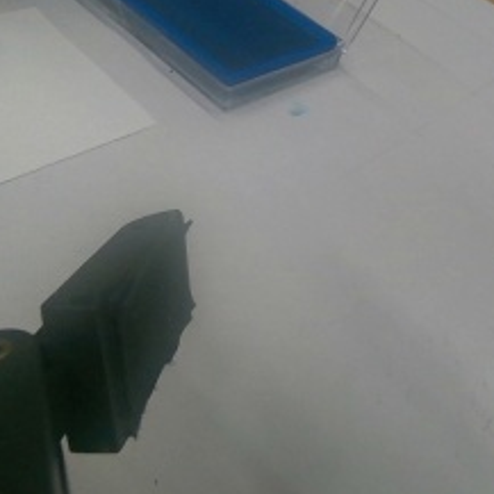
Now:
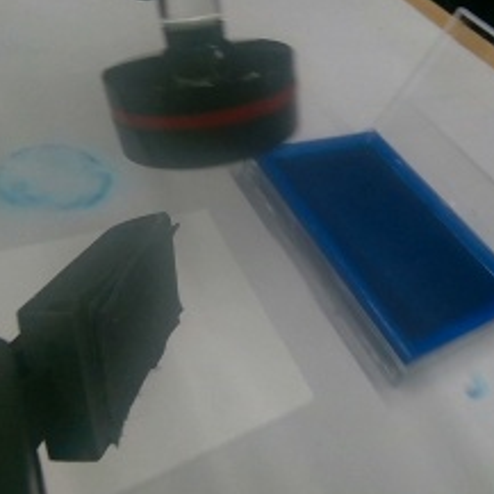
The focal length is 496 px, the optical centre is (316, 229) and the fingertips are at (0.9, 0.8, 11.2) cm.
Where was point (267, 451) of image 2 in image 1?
[123, 160]
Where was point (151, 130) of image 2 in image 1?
out of view
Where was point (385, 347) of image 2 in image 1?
[211, 79]
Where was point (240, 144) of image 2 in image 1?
out of view
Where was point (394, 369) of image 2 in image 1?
[221, 92]
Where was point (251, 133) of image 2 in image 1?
out of view
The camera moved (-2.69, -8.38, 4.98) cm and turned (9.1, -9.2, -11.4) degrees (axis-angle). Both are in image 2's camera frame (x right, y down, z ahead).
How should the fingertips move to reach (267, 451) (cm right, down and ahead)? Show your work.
Same point in image 1: (123, 160)
Lens distortion: small
Corrected for the turn = (123, 160) rotated by (-9.1, 9.2, 11.4) degrees = (220, 213)
Shift in y = 213 - 451 = -238 px
Pixels from centre = 213 - 229 = -16 px
Depth = (focal length · move down - pixels from centre · move ahead) / shift = (496 · (-8.38) - (-16) · 4.98) / (-238) = (-4156.48 - (-79.68)) / (-238) = -4076.8 / (-238) = 17.1 cm
Right of the camera = (x - centre x) · depth / focal length = (267 - 316) · 17.1 / 496 = -1.7 cm
Down from the camera = (y - centre y) · depth / focal length = (451 - 229) · 17.1 / 496 = 7.7 cm
Offset = (right, down, depth) - fingertips = (-1.7, 7.7, 17.1) - (0.9, 0.8, 11.2) = (-2.6, 6.9, 5.9) cm
If I closed now, would that point be between the fingertips? no
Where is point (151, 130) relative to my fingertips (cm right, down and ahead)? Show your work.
Same point in image 1: out of view, so can't triangulate
Depth by eye ≈ 13.0 cm
Right of the camera = (x - centre x) · depth / focal length = (151 - 316) · 13.0 / 496 = -4.3 cm
Down from the camera = (y - centre y) · depth / focal length = (130 - 229) · 13.0 / 496 = -2.6 cm
Offset = (right, down, depth) - fingertips = (-4.3, -2.6, 13.0) - (0.9, 0.8, 11.2) = (-5.2, -3.4, 1.8) cm
If I closed now, would that point be between the fingertips? no
